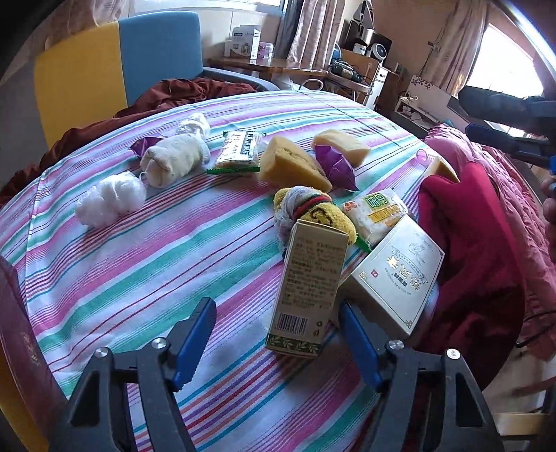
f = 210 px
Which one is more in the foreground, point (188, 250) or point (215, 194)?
Point (188, 250)
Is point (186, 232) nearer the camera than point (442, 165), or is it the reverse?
Point (186, 232)
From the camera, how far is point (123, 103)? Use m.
0.538 m
